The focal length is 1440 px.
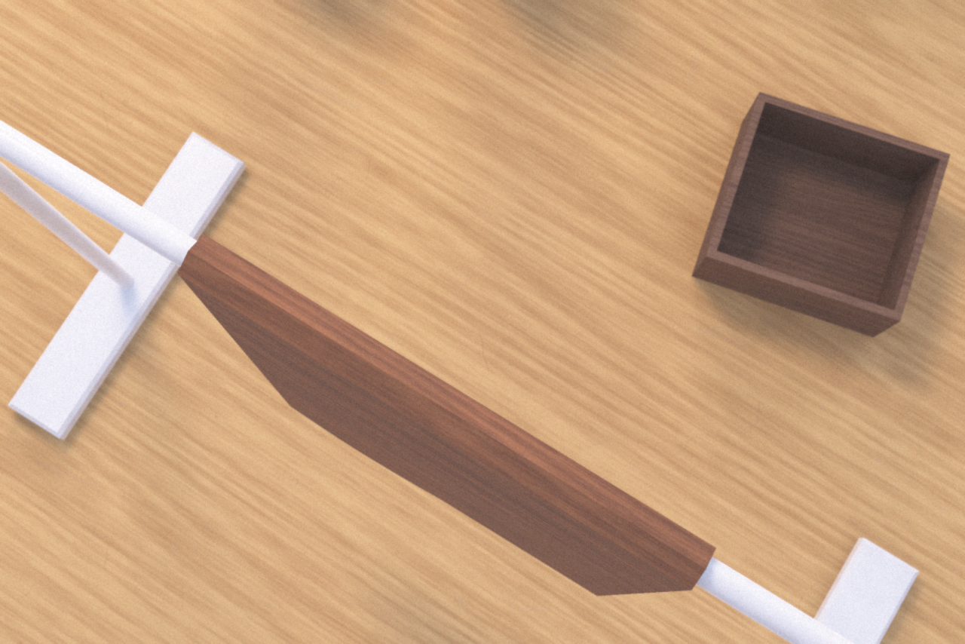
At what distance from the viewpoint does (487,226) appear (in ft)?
2.340

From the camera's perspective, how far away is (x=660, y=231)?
2.339ft

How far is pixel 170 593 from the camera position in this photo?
0.682 meters

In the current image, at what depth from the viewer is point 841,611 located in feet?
2.197

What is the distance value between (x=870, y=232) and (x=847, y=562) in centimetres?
16.2

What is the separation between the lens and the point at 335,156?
2.360 ft

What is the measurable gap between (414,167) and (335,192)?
4.1 centimetres

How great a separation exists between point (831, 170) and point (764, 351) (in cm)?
9.8

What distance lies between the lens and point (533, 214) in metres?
0.714

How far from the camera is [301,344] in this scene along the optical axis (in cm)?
35.8

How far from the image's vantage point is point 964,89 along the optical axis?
72.6cm

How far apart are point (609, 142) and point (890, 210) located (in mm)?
143

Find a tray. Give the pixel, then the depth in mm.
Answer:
[822,216], 712 mm

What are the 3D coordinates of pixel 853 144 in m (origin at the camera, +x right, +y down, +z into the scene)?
(0.178, -0.085, 0.691)

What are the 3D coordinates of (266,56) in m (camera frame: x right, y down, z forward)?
(-0.109, -0.135, 0.728)

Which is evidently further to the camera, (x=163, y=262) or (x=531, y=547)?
(x=163, y=262)

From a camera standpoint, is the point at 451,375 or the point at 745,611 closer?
the point at 745,611
